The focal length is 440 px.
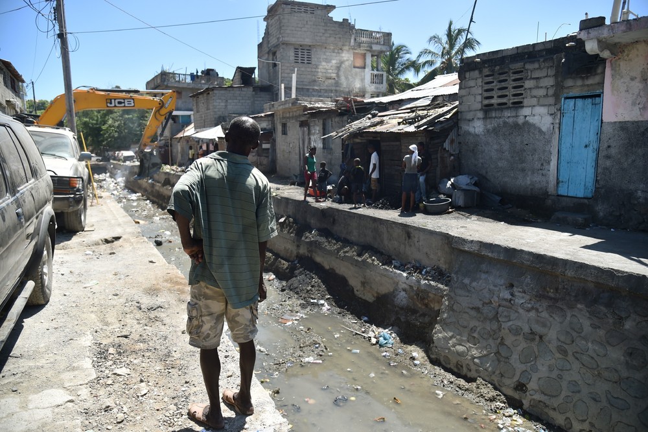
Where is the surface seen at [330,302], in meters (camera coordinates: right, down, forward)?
(0.12, 1.56, 7.93)

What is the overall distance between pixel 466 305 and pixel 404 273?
1337 millimetres

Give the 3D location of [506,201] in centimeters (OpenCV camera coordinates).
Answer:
(352, -28, 852)

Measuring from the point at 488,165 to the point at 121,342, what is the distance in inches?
292

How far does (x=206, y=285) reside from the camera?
254cm

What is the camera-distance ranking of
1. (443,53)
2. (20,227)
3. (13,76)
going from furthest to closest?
(443,53) > (13,76) > (20,227)

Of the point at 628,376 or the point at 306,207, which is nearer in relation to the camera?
the point at 628,376

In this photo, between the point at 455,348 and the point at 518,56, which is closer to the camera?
the point at 455,348

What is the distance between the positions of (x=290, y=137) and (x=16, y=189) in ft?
44.1

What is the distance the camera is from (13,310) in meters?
3.08

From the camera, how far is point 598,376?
4152mm

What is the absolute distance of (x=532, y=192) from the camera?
319 inches

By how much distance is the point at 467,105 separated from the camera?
29.6 feet

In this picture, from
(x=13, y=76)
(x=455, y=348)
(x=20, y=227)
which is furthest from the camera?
(x=13, y=76)

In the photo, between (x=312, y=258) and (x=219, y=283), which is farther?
(x=312, y=258)

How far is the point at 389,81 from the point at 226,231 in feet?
100

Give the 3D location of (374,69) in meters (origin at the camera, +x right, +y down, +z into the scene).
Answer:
(3.16, -9.11, 27.38)

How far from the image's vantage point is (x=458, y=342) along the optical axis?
538 centimetres

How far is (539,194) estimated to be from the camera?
8.00 meters

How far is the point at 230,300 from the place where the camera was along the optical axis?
2.50 meters

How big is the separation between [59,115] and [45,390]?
12747 mm

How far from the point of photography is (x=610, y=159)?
275 inches

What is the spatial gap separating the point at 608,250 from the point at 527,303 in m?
1.32
